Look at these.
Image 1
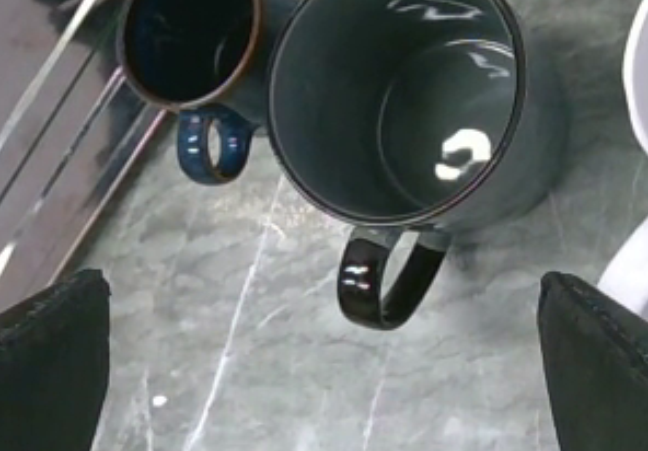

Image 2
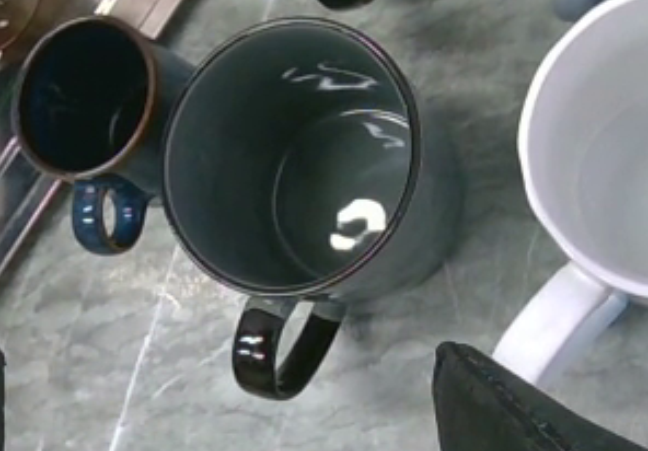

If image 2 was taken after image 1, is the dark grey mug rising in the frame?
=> No.
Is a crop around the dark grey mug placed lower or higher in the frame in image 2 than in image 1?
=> Lower.
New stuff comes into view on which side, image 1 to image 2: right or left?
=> Right.
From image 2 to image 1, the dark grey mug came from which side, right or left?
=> Left.
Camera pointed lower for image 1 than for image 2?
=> Yes.
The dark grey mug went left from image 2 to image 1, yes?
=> No.
